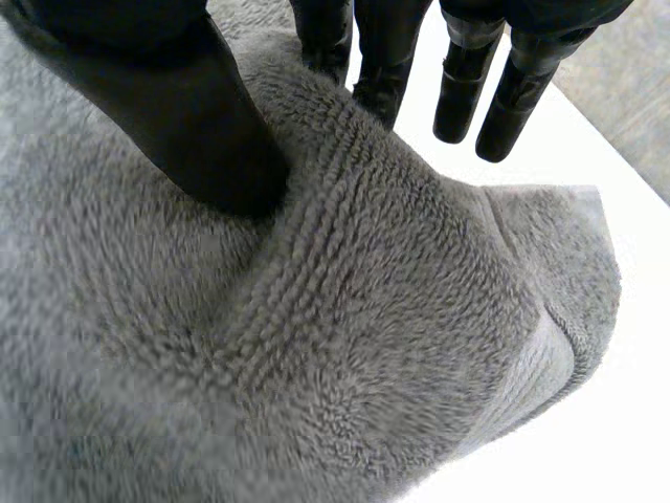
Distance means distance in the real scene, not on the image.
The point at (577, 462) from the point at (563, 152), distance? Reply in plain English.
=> Straight line: 36.5 centimeters.
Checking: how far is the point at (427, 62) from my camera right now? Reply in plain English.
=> The point at (427, 62) sits about 53.0 centimeters away.
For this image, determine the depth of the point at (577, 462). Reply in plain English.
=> I'd say 31.8 centimeters.
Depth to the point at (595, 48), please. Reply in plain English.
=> The point at (595, 48) sits about 59.7 centimeters away.
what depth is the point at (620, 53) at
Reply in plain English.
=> It's roughly 57.1 centimeters from the lens.
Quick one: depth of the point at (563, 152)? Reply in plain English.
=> Close to 51.8 centimeters.
